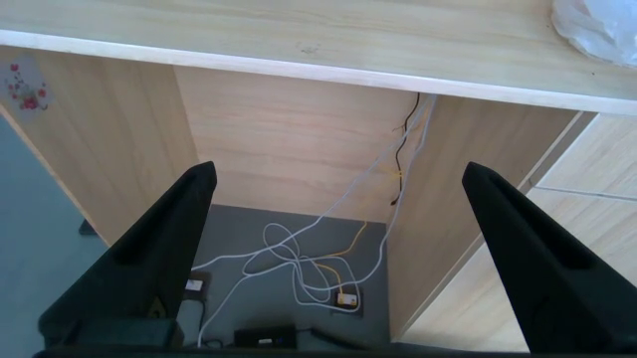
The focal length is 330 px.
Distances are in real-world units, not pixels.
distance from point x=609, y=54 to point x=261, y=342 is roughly 1.06 metres
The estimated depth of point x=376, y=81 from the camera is 0.36 metres.
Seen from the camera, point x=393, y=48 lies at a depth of 0.40 metres.
